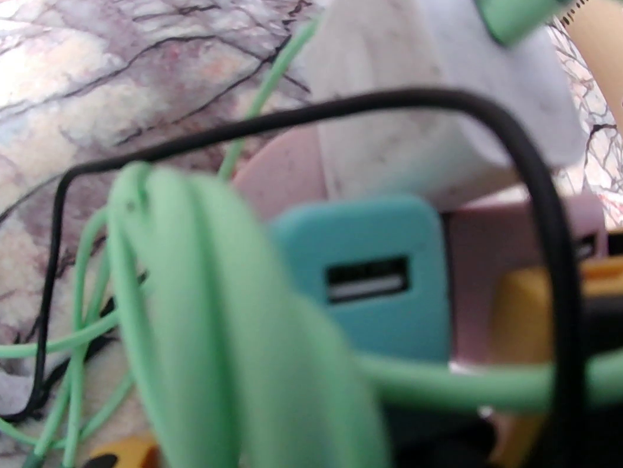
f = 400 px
Q: Which ways, and how much each, should the gripper shift so its fingertips land on the teal plug located at column 371, row 259?
Options: right 2 centimetres, then down 5 centimetres, then back 2 centimetres | right 2 centimetres, then up 5 centimetres, then back 2 centimetres
A: right 2 centimetres, then up 5 centimetres, then back 2 centimetres
